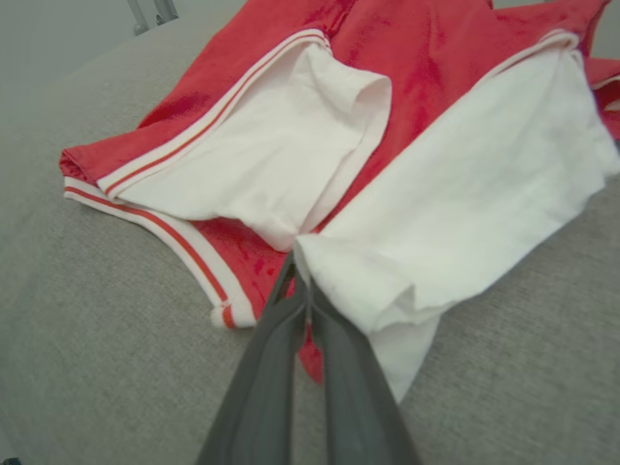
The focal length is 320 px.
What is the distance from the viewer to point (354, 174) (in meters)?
0.15

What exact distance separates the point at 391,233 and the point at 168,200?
0.12m

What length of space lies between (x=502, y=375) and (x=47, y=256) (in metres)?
0.24

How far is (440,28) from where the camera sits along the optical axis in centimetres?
18.1

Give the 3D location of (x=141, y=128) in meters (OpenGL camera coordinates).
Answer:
(-0.114, 0.071, -0.209)

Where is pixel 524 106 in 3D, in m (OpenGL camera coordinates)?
(0.075, 0.044, -0.113)

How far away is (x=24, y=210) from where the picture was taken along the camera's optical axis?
209mm

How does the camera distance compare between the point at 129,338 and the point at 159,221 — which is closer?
the point at 129,338

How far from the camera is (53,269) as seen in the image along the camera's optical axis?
0.571 ft

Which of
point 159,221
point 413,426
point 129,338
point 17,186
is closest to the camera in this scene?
point 413,426

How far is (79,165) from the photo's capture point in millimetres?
186

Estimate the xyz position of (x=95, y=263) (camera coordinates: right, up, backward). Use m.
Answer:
(-0.118, -0.017, -0.169)

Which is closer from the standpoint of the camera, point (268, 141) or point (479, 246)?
point (479, 246)

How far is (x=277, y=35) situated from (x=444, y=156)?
0.15m

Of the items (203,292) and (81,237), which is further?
(81,237)

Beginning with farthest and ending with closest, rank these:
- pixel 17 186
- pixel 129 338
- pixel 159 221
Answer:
pixel 17 186
pixel 159 221
pixel 129 338

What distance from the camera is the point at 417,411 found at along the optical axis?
106 millimetres

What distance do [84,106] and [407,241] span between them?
323 millimetres

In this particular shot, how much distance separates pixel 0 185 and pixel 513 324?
34.7cm

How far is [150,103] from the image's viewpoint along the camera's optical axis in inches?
10.22

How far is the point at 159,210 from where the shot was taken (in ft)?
0.55

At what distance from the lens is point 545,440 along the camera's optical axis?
0.10m

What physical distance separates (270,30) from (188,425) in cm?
22.7
